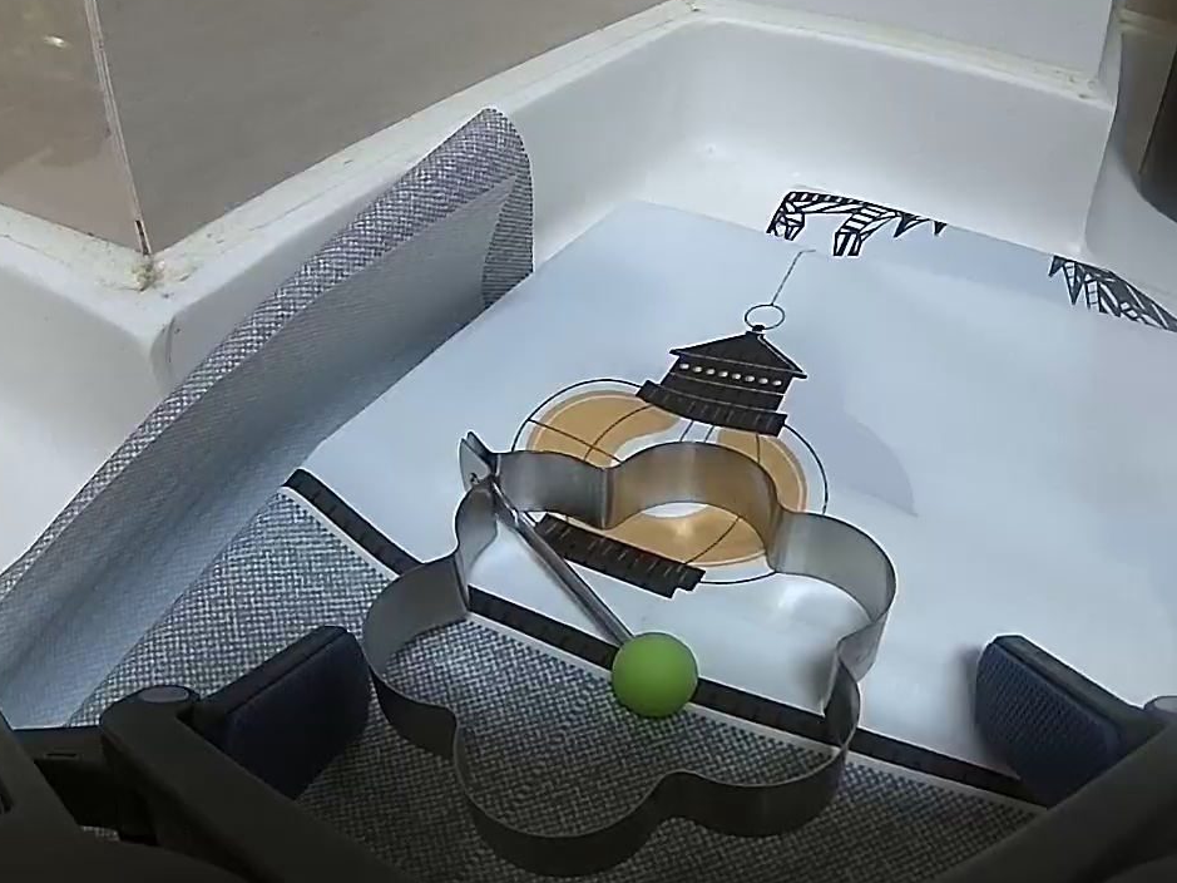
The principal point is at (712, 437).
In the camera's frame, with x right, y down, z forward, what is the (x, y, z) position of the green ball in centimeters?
(-0.5, 4.2, 14.7)

